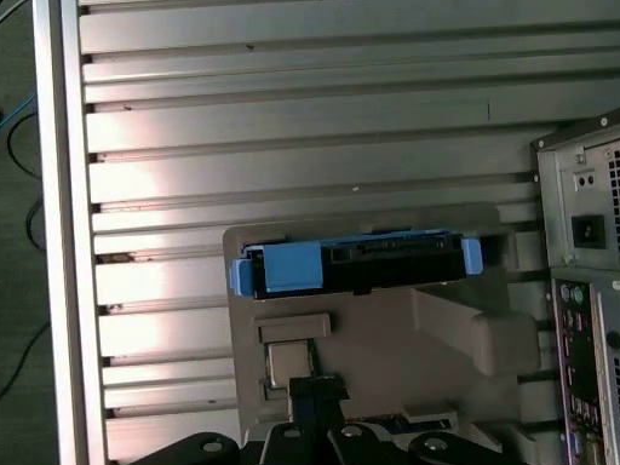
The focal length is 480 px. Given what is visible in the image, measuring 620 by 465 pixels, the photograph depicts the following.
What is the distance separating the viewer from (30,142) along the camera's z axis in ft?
3.82

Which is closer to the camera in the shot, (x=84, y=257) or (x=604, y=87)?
(x=84, y=257)

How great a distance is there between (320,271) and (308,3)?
26.0 centimetres

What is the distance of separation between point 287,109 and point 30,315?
107.6cm

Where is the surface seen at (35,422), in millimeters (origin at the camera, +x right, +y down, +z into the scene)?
(-682, 472, 1162)

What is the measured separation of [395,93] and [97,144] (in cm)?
24.1

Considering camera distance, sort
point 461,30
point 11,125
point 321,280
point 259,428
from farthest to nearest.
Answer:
point 11,125, point 461,30, point 259,428, point 321,280

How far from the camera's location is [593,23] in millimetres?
401

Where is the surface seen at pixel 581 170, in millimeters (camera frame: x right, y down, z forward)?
(197, -46, 357)

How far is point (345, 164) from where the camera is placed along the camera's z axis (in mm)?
383

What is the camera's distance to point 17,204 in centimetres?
115.8

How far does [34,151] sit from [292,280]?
1.19 metres

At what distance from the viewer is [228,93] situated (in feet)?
1.24

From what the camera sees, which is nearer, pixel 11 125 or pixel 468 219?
pixel 468 219

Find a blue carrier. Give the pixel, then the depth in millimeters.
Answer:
(359, 265), 226 millimeters

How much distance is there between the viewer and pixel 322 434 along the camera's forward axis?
0.404 ft

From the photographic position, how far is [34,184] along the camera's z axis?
1.16m

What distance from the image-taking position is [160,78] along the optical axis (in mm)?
374
